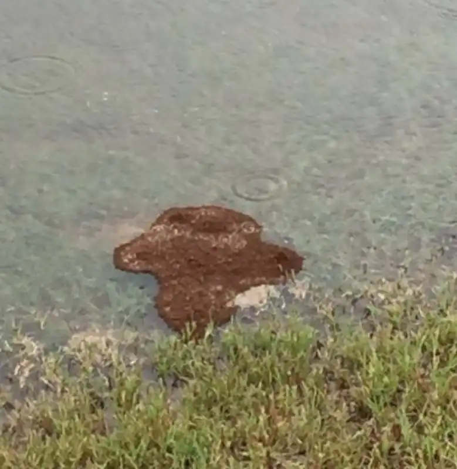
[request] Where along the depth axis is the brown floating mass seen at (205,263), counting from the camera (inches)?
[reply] 81.0 in
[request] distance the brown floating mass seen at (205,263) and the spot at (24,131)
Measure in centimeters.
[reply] 47.4 cm
